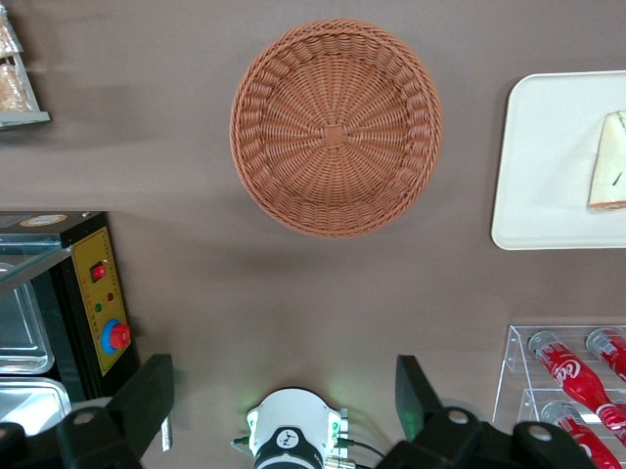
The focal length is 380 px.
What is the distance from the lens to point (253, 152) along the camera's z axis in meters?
0.560

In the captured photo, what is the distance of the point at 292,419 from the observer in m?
0.671

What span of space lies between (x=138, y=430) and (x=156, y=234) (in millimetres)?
569

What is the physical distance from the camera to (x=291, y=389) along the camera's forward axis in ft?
2.384

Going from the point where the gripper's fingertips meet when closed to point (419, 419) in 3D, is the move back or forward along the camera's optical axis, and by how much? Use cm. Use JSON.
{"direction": "back", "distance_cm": 4.7}

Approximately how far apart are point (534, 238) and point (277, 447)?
54.3 centimetres

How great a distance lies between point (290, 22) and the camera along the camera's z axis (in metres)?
0.523

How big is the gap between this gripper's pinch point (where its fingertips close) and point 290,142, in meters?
0.452

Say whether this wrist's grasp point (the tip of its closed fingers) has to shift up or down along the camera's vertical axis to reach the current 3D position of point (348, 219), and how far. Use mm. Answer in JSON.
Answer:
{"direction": "up", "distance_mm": 84}

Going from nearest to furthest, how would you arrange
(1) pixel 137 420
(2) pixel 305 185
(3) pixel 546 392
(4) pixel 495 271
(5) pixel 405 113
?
(1) pixel 137 420 < (5) pixel 405 113 < (2) pixel 305 185 < (4) pixel 495 271 < (3) pixel 546 392

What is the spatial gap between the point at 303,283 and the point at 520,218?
0.372 metres

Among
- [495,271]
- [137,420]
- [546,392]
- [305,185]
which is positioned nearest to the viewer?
[137,420]

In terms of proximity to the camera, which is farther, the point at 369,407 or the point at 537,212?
the point at 369,407

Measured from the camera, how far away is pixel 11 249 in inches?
20.34

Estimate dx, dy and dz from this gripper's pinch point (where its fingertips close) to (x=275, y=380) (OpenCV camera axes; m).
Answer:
(-0.067, 0.223, 0.576)

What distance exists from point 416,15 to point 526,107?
207mm

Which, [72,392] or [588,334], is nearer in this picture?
[72,392]

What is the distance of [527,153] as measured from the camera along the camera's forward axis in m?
0.570

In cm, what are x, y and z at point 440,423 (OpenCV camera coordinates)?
(3.4, 5.0, 10.2)

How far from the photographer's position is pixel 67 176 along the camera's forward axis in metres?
0.613

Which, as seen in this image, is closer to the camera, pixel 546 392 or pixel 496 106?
pixel 496 106

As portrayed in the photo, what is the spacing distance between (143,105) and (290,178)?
24.8 cm

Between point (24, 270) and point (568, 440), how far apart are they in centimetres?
54.2

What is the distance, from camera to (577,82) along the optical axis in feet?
1.749

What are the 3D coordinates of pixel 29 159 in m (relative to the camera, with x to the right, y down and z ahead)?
(-0.459, -0.128, 0.605)

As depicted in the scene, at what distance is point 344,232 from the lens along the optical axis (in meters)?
0.571

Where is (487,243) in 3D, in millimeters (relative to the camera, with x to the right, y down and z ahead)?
(284, 7, 625)
